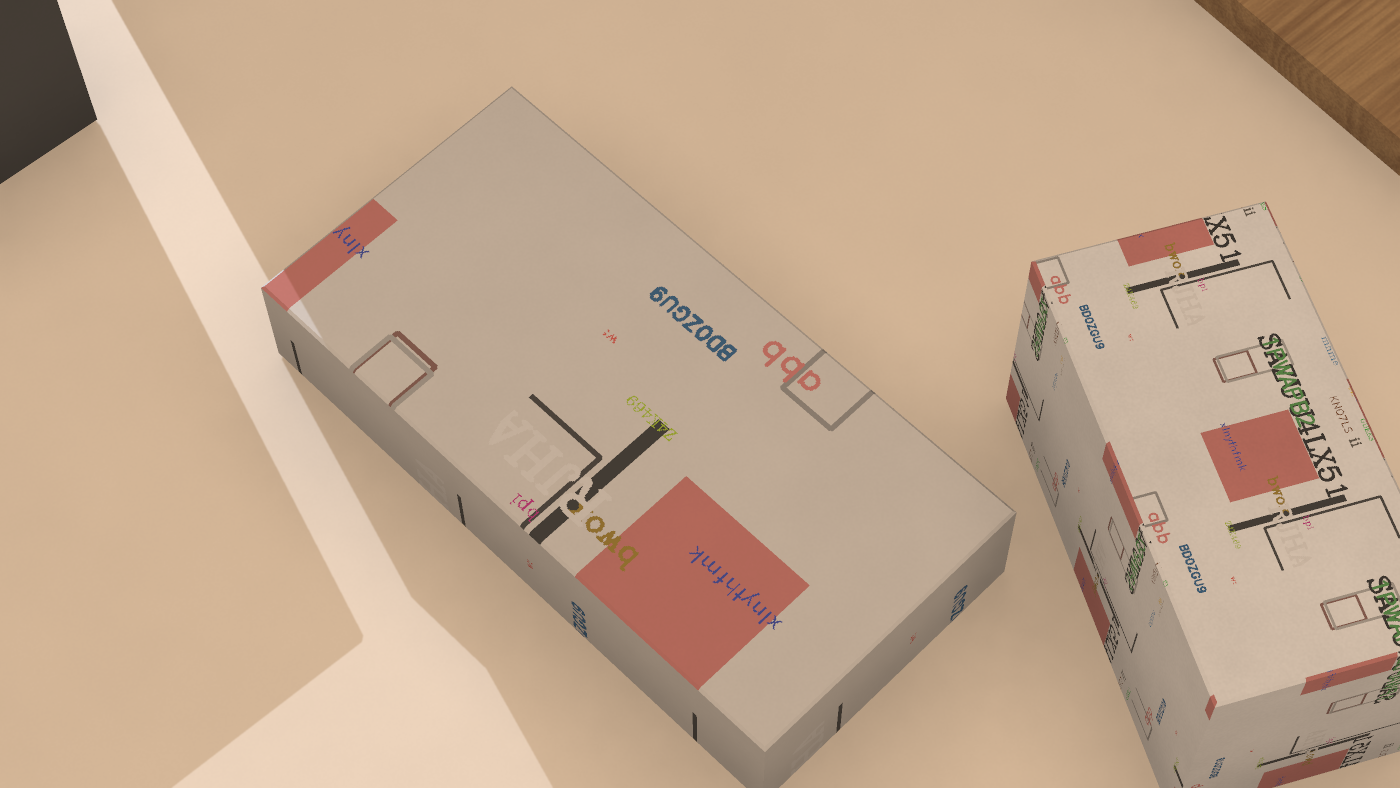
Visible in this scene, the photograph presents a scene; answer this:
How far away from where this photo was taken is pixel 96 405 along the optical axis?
0.767 metres

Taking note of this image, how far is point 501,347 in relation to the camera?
0.734 m

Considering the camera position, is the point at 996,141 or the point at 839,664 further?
the point at 996,141

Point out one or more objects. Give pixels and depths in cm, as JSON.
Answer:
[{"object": "box", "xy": [640, 437], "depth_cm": 72.1}]

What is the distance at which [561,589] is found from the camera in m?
0.719

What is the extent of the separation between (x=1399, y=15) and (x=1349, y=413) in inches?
6.98

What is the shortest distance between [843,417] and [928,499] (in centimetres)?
3.1

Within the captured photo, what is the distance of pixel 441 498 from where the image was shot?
747 mm

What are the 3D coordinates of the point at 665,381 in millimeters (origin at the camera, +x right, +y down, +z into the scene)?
(-9, -3, 728)

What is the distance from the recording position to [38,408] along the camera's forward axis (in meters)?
0.767

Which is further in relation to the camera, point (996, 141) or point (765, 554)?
point (996, 141)

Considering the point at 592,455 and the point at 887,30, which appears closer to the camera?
the point at 592,455

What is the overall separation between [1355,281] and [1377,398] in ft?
0.122

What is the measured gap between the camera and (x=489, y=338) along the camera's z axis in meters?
0.735

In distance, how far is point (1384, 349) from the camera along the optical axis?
77.4 centimetres

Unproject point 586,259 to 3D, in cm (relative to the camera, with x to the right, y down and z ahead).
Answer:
(-3.0, -3.6, 74.6)

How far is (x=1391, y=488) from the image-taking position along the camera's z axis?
26.45 inches

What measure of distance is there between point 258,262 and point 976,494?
8.55 inches
